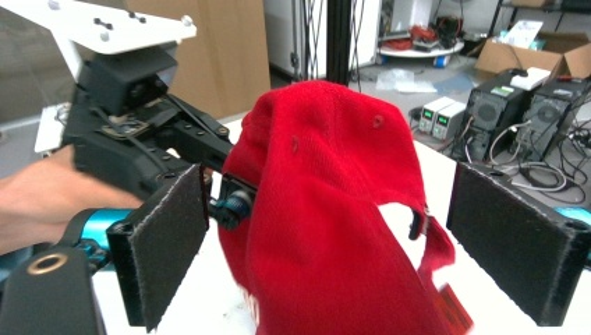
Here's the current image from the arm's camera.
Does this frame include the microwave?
No.
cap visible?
Yes.
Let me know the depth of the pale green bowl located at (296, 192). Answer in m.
Not visible.
